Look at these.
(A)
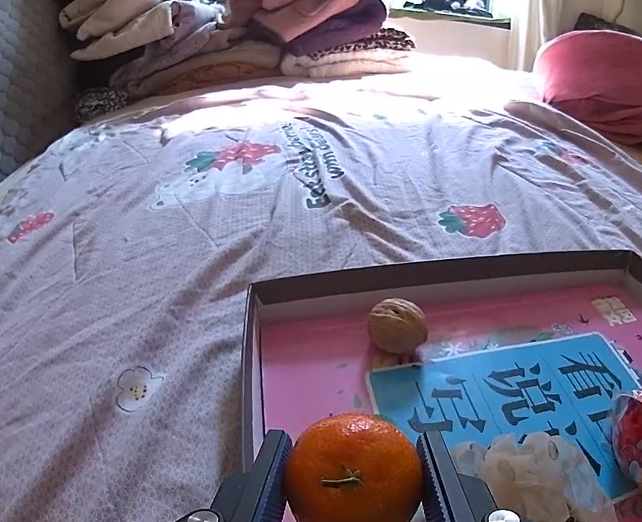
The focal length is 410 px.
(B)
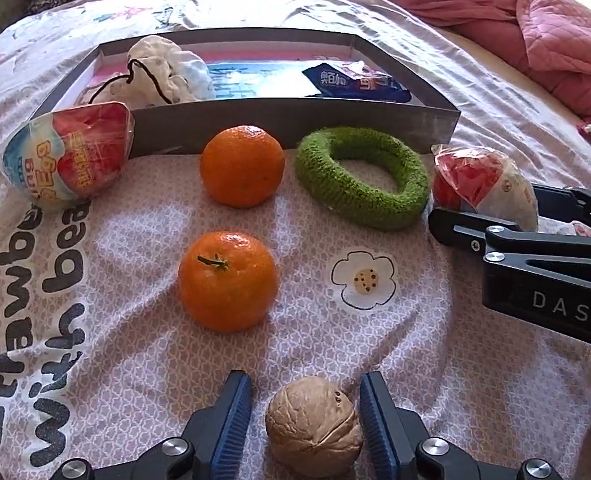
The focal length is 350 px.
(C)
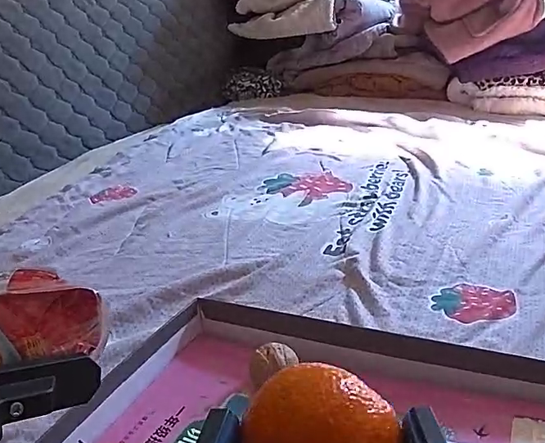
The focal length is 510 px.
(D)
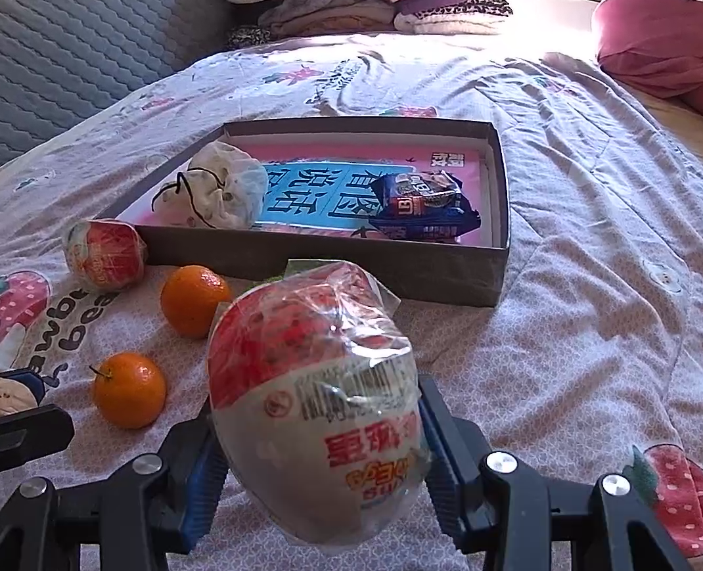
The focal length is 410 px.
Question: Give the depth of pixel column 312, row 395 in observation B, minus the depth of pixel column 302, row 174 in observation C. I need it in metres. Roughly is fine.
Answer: -0.58 meters

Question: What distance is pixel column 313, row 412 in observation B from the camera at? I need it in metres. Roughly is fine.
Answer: Around 0.09 meters

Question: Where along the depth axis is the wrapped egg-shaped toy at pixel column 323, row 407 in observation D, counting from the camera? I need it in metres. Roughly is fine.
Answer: Around 0.08 meters

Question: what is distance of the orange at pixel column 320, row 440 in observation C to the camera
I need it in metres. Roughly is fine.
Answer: Around 0.10 meters

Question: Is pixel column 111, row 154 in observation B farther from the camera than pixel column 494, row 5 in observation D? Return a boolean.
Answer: False

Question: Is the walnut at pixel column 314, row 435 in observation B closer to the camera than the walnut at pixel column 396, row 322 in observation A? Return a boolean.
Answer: True

